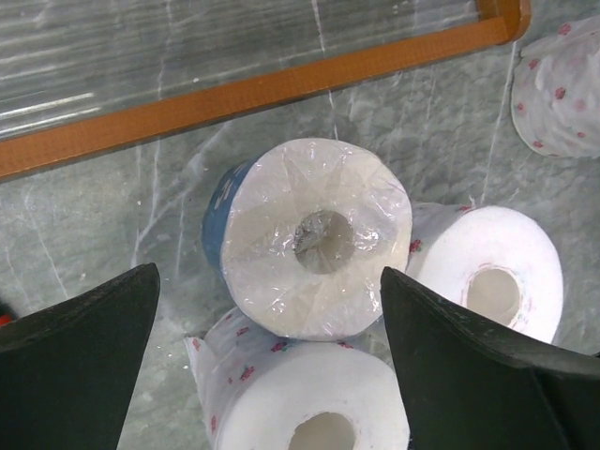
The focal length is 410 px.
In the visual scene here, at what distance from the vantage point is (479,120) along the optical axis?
36.6cm

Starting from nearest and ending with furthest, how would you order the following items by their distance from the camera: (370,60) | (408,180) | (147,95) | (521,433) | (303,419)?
(521,433) → (303,419) → (147,95) → (370,60) → (408,180)

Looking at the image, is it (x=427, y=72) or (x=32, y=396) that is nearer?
(x=32, y=396)

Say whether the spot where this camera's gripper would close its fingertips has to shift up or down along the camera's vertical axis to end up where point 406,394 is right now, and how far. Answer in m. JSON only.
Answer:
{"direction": "down", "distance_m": 0.032}

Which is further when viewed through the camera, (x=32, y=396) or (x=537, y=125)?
(x=537, y=125)

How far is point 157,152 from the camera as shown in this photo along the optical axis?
0.28 meters

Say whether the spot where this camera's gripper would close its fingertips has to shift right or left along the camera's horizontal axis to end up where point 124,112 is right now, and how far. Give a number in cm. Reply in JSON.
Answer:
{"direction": "left", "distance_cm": 9.8}

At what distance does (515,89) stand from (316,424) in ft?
1.10

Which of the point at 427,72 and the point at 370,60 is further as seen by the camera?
the point at 427,72

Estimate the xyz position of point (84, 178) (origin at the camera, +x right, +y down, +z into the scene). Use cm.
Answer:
(-14.5, -3.1, 26.6)

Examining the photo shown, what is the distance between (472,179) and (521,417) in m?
0.34

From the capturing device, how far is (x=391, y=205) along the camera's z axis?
22.4 cm

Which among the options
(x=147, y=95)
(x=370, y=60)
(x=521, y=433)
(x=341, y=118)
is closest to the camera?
(x=521, y=433)

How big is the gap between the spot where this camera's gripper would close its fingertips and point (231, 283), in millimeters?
57

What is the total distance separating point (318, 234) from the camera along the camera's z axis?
21.3 cm

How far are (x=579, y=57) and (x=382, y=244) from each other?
0.23 meters

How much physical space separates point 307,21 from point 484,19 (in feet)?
0.52

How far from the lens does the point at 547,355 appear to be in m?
0.07

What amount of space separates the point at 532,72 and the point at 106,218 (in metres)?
0.36

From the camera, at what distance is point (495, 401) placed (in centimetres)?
7.1

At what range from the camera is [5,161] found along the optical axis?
0.752 ft

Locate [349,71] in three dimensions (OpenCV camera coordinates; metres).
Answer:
(0.036, -0.111, 0.296)

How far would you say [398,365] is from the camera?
12.7 cm

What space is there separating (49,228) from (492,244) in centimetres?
27.8

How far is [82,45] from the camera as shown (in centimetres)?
25.8

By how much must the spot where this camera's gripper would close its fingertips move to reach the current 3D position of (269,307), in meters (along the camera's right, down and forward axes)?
(-0.004, 0.024, 0.059)

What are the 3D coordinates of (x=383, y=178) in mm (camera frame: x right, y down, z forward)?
(45, -25, 222)
